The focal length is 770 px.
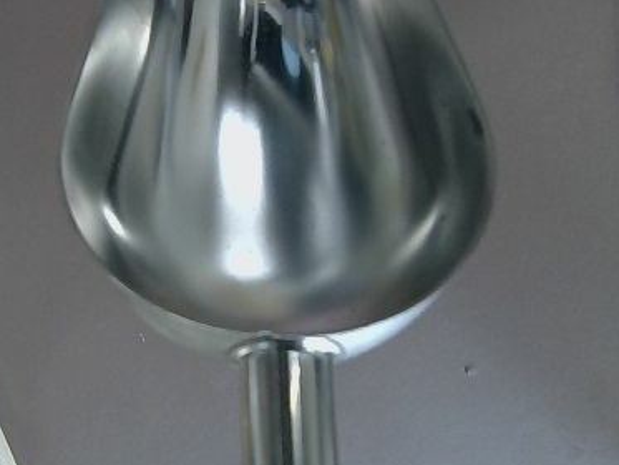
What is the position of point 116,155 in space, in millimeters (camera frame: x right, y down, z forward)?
(-40, -16, 158)

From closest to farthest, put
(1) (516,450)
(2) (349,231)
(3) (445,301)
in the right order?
(2) (349,231), (3) (445,301), (1) (516,450)

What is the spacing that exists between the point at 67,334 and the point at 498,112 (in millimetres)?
263

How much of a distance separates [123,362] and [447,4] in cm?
25.8

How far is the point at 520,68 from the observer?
425 mm

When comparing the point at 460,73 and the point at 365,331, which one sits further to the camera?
the point at 460,73

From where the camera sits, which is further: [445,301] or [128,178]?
[445,301]

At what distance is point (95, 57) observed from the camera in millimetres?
169

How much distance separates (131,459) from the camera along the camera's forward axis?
0.435 m

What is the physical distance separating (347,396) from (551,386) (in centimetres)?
12.7

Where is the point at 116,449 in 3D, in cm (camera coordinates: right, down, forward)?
(-11.1, 12.6, 43.2)

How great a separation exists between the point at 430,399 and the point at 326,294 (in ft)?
1.121

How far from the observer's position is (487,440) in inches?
18.95

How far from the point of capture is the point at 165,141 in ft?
0.518

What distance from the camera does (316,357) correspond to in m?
0.130

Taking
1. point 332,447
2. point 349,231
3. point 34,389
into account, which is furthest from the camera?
point 34,389

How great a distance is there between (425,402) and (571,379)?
92 millimetres

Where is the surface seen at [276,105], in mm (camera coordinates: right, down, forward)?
(-7, -26, 161)

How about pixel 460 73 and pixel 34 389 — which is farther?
pixel 34 389

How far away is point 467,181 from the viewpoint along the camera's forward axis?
16.3cm

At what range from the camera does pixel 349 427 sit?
0.460 metres

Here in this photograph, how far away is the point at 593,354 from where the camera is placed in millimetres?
481

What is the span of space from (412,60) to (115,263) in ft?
0.259
